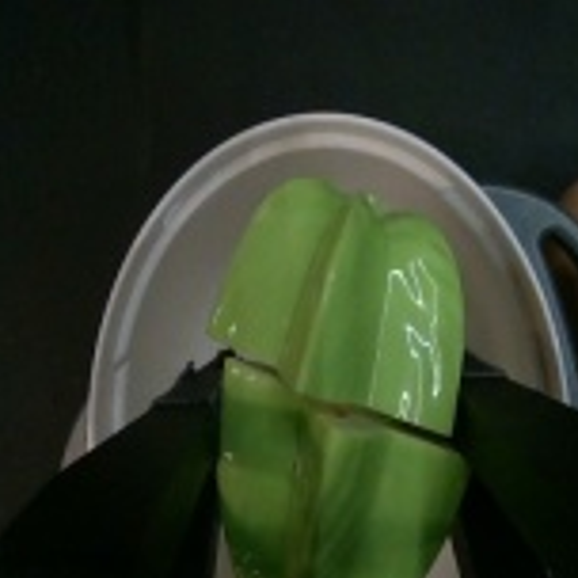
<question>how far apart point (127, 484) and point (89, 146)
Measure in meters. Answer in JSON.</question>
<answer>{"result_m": 0.183}</answer>
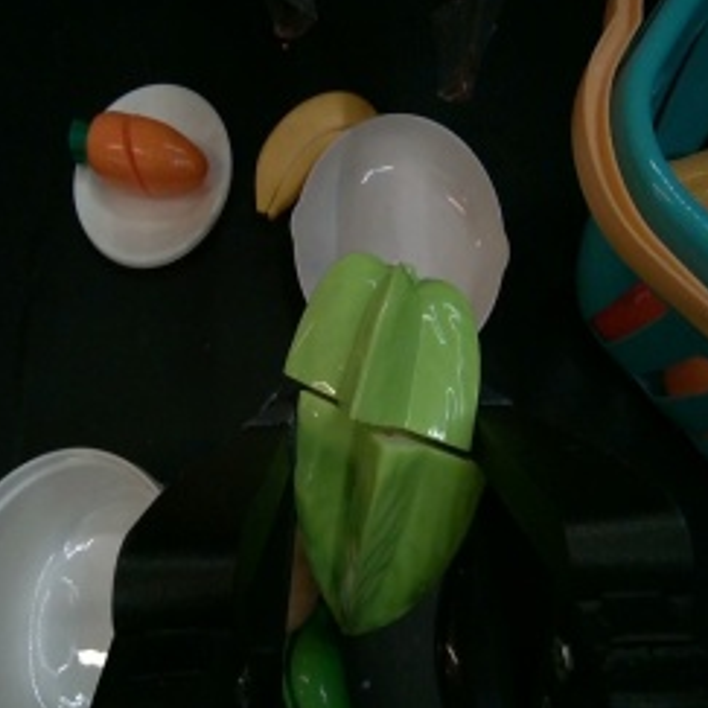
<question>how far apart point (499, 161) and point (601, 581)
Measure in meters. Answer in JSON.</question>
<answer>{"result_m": 0.282}</answer>
